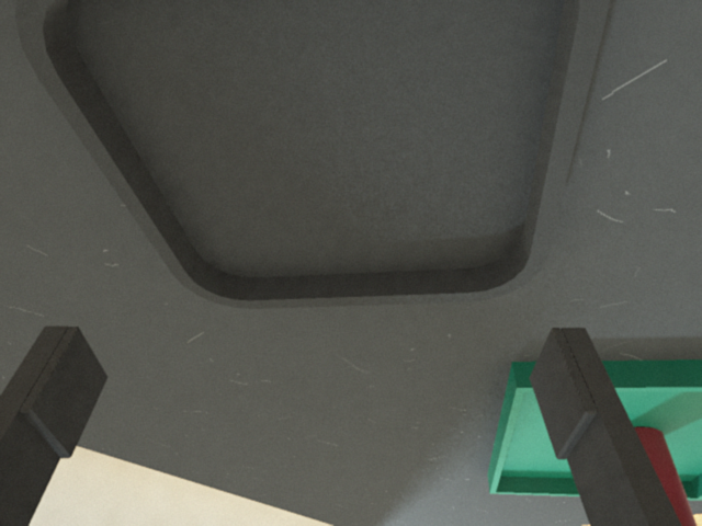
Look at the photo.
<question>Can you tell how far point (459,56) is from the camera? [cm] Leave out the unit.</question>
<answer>13.6</answer>
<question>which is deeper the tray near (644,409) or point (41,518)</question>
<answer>point (41,518)</answer>
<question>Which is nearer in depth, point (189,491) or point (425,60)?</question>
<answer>point (425,60)</answer>
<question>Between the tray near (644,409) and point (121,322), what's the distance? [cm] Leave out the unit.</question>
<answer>32.8</answer>
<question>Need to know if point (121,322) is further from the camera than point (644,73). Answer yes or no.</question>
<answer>yes</answer>
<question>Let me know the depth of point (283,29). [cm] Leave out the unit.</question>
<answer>13.4</answer>
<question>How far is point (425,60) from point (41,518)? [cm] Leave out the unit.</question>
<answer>56.8</answer>
